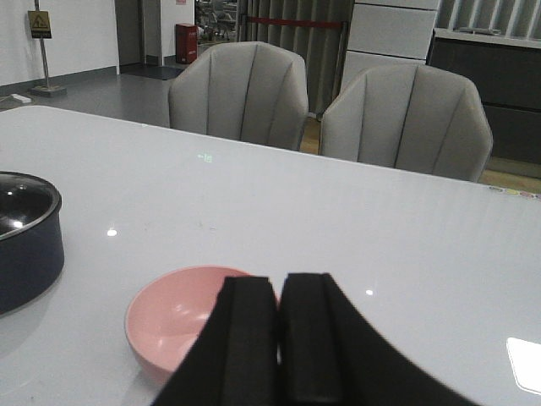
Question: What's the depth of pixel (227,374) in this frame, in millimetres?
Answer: About 77 mm

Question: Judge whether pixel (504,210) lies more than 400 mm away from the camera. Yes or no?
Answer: Yes

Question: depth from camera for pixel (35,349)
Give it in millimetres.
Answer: About 383 mm

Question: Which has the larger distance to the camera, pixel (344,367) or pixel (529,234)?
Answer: Pixel (529,234)

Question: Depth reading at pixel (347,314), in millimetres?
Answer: About 93 mm

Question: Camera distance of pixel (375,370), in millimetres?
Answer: About 73 mm

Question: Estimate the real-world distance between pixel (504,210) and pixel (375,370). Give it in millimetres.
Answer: About 780 mm

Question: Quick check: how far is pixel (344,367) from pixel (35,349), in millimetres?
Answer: About 395 mm

